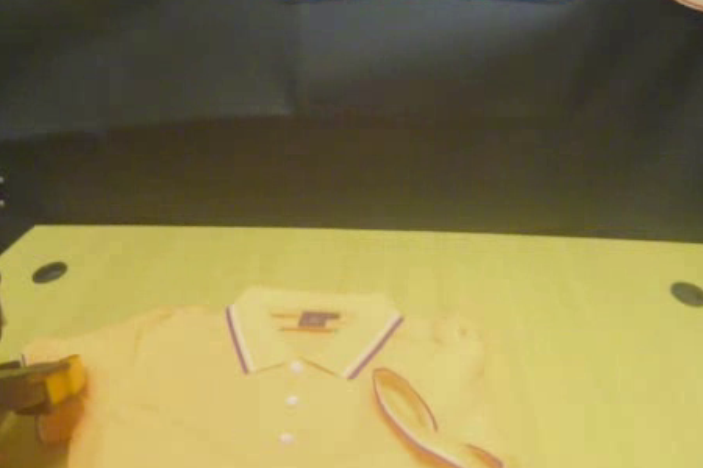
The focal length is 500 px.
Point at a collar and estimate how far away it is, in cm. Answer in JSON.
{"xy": [341, 342], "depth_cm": 46.0}
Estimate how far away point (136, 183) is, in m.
0.646
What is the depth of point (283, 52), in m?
0.537
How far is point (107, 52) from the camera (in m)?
0.540
